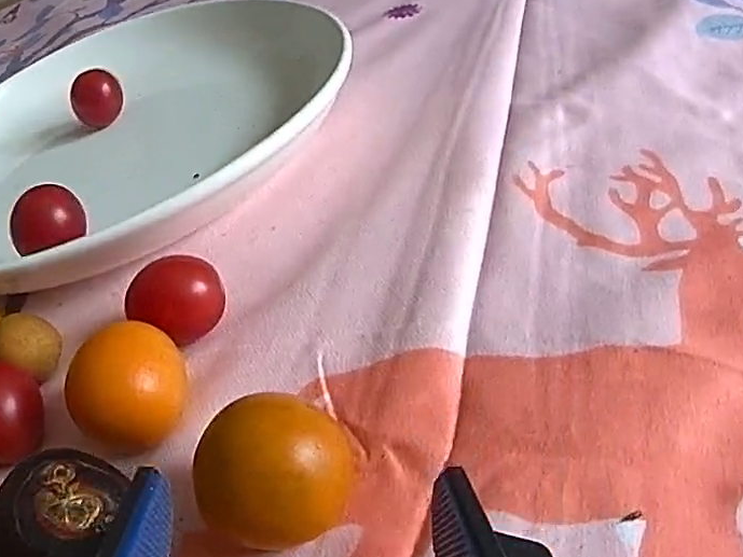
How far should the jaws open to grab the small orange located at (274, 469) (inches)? 1.5 inches
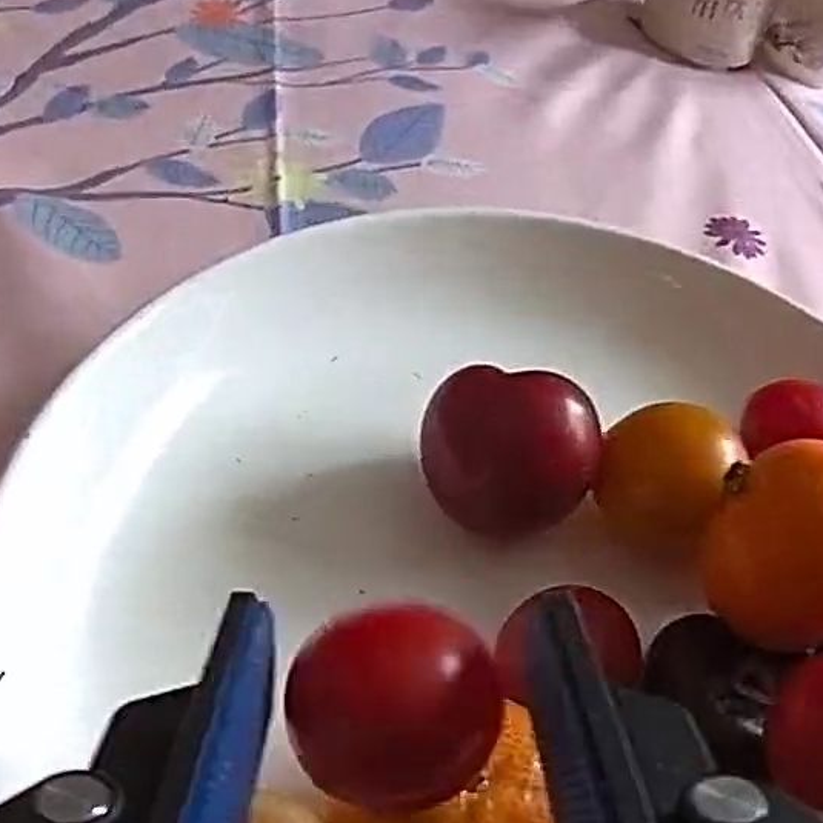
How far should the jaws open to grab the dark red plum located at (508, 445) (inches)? 1.6 inches
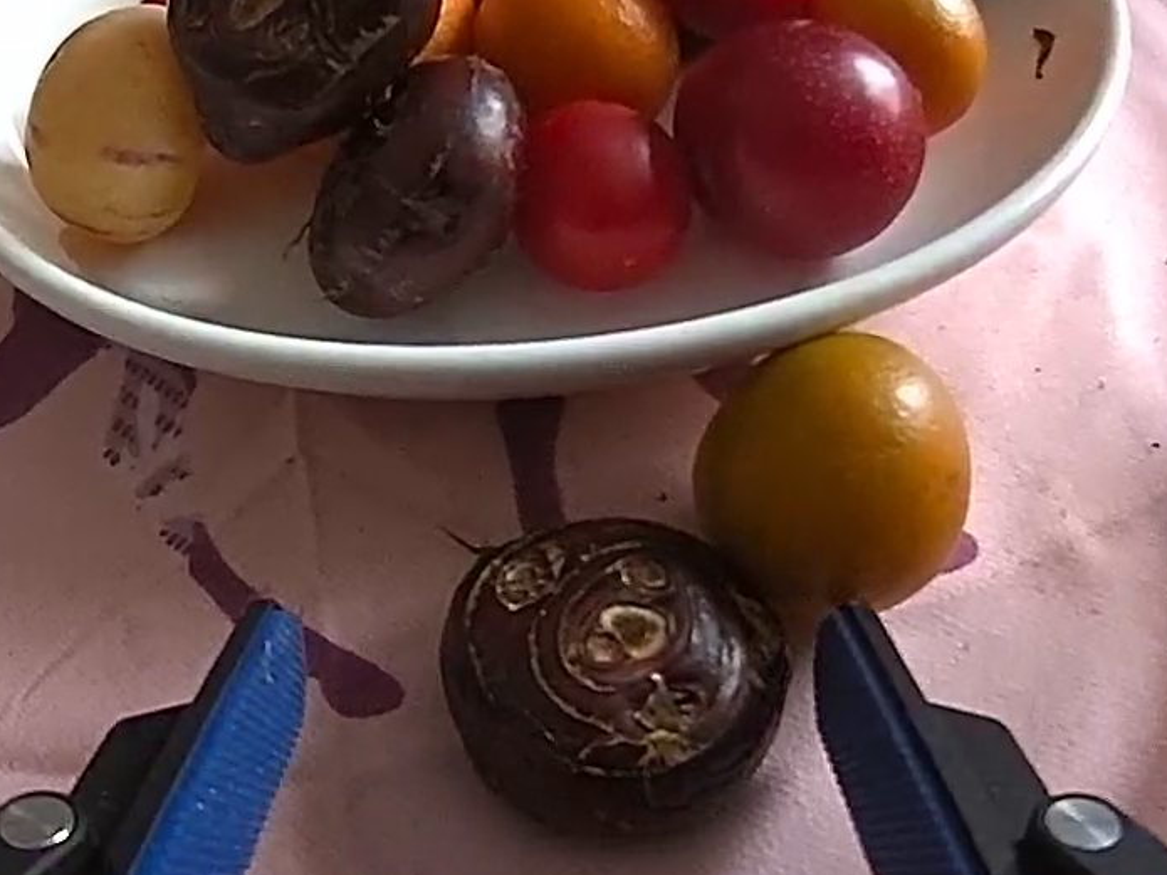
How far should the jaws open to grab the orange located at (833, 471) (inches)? 1.4 inches
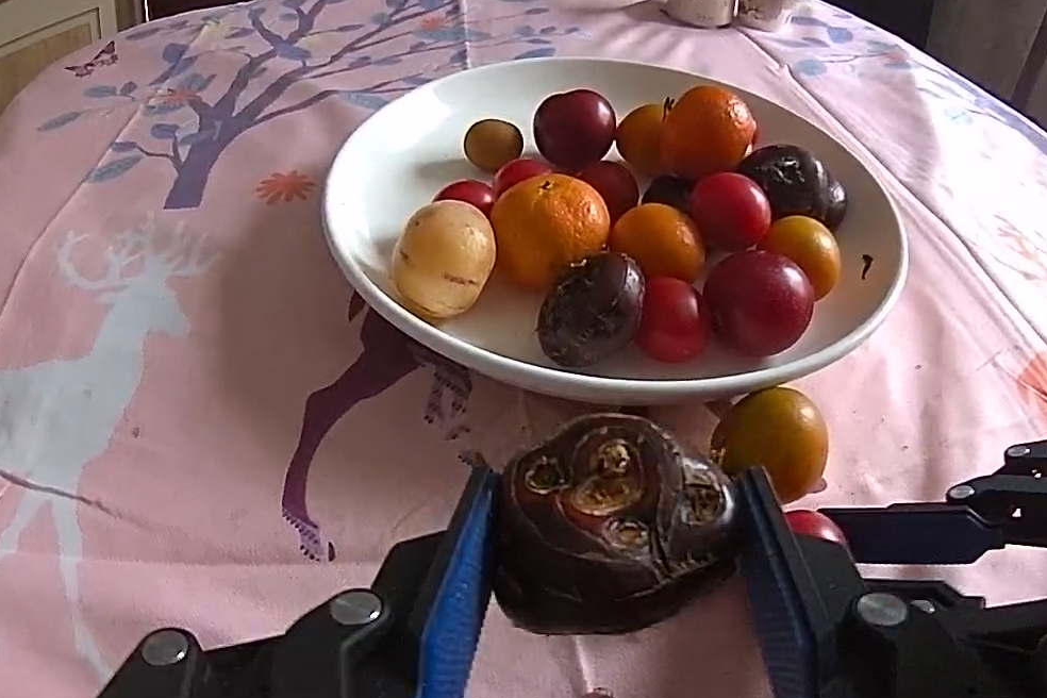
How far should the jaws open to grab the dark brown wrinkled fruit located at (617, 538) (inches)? 1.6 inches
